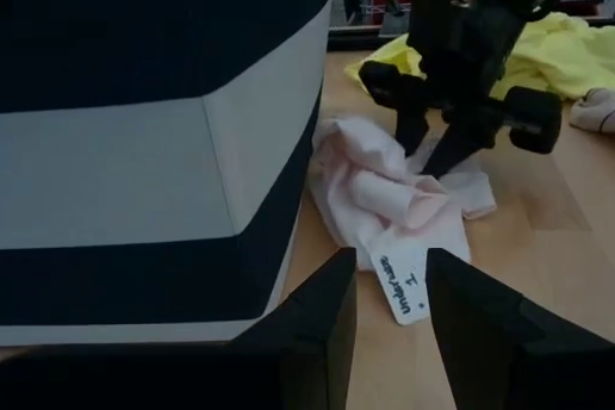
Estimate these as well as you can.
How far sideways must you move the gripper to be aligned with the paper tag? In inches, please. right 0.8in
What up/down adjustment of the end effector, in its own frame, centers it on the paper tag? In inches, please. down 3.3in
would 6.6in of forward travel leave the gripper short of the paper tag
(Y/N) N
